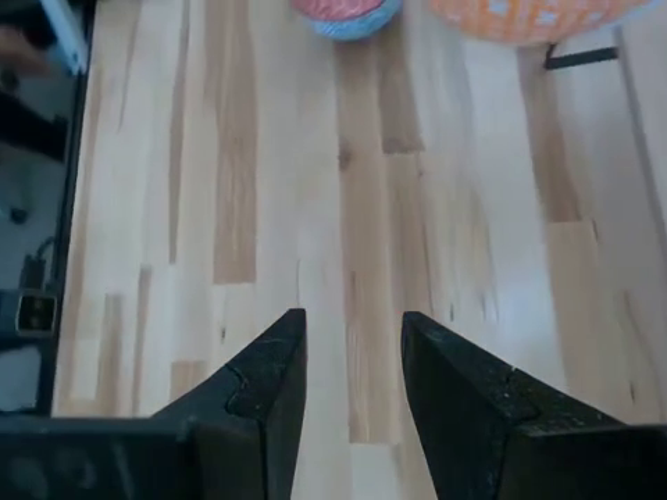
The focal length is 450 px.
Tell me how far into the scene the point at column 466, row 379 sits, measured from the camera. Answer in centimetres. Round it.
7
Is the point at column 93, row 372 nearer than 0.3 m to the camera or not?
nope
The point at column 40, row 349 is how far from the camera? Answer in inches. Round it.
18
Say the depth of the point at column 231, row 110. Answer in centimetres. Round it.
51
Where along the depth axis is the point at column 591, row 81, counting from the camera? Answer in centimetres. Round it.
43
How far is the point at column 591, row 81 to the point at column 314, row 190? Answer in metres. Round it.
0.28
